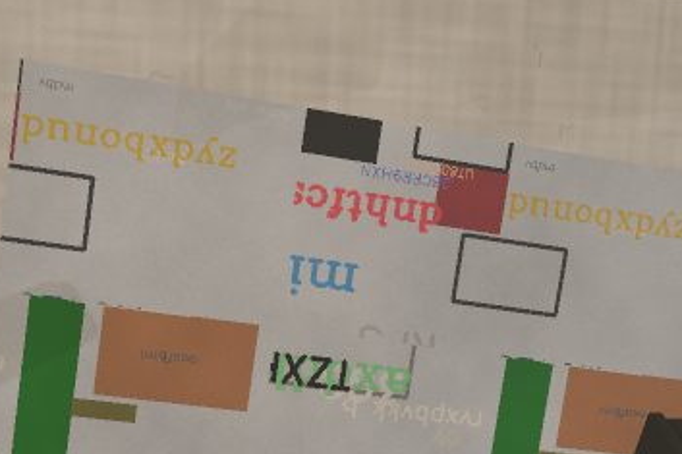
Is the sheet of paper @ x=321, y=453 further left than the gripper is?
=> No.
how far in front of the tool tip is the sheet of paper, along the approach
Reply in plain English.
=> Roughly 74 mm ahead of the tips.
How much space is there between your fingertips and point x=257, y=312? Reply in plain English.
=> approx 98 mm
